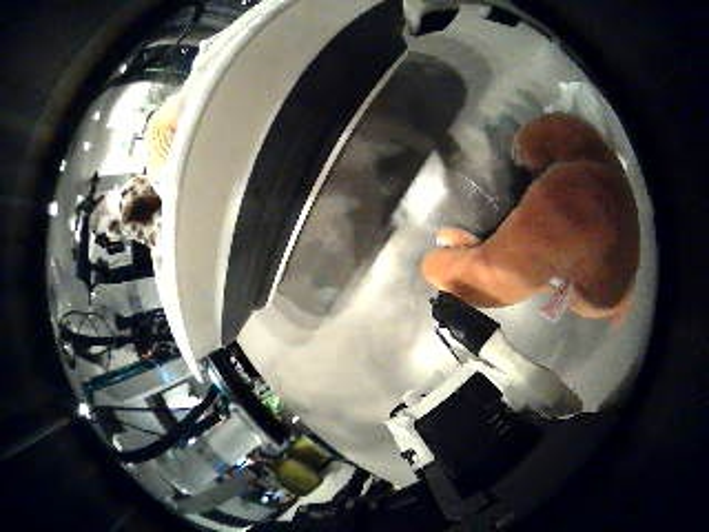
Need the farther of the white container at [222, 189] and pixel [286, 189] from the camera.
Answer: pixel [286, 189]
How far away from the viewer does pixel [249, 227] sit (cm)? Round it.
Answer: approximately 7 centimeters
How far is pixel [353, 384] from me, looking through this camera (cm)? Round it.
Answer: approximately 17 centimeters
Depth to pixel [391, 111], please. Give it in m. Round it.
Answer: approximately 0.11 meters
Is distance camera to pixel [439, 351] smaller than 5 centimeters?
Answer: no
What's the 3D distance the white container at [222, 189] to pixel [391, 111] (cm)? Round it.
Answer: approximately 15 centimeters
